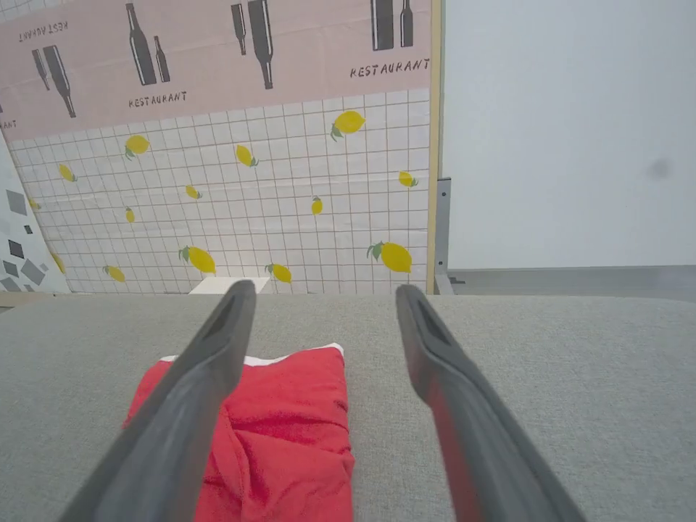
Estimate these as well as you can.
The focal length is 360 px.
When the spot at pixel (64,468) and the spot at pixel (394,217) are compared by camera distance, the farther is the spot at pixel (394,217).
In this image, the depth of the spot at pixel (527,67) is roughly 34.6 inches.
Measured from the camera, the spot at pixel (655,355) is 14.0 inches away.
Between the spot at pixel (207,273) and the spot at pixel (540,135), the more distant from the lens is the spot at pixel (207,273).
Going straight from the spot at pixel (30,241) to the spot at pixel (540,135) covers 63.9 inches.
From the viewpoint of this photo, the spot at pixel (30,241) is 44.6 inches away.
